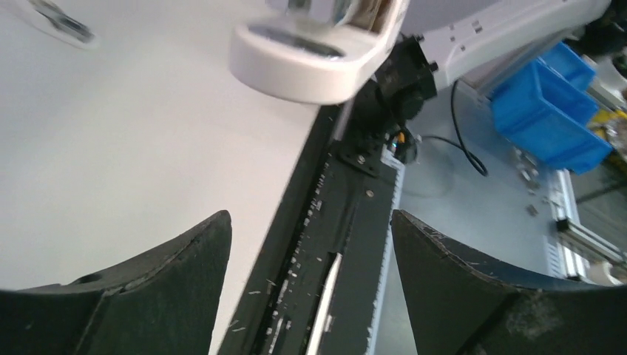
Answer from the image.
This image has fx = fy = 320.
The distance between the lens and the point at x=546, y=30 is 36.7 cm.
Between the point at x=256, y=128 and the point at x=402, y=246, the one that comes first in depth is the point at x=402, y=246.
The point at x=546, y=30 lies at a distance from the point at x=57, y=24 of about 57.2 cm.
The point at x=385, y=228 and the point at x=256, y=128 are 22.7 cm apart.
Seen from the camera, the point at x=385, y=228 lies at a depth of 45.1 cm.
